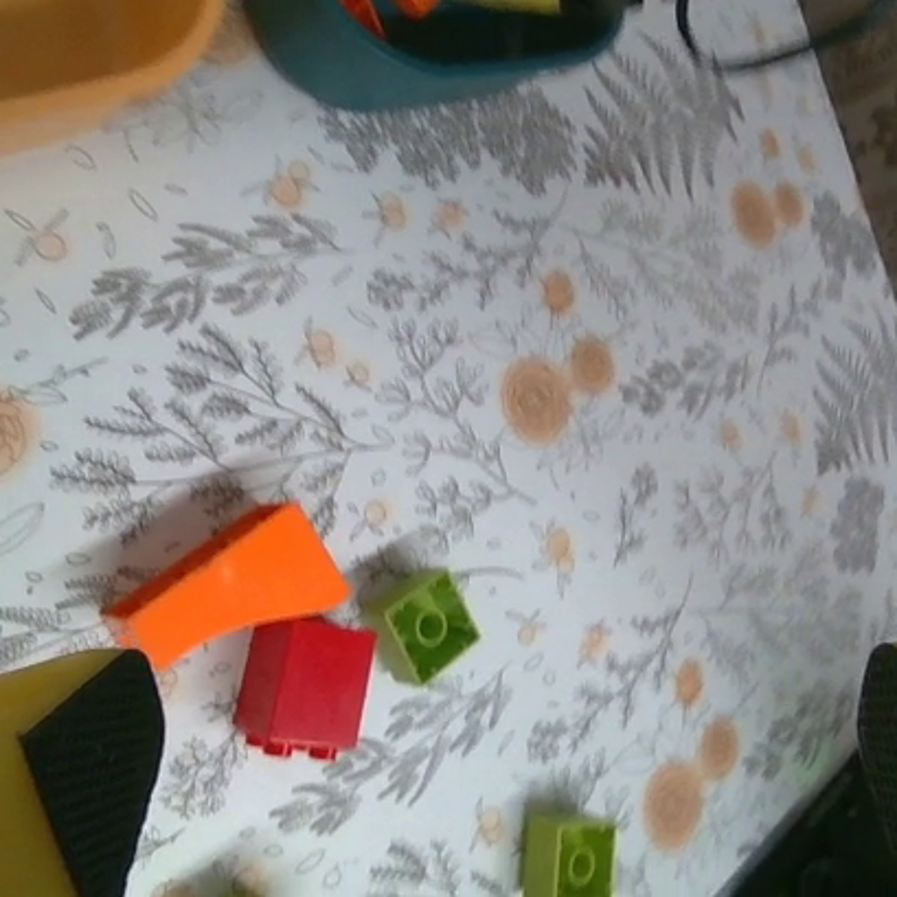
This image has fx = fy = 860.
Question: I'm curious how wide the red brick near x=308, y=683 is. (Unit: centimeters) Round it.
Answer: Around 4 centimeters, I'd say.

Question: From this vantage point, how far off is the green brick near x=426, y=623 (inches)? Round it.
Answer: About 13 inches from the camera.

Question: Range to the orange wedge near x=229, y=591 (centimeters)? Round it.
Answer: The depth is 26 centimeters.

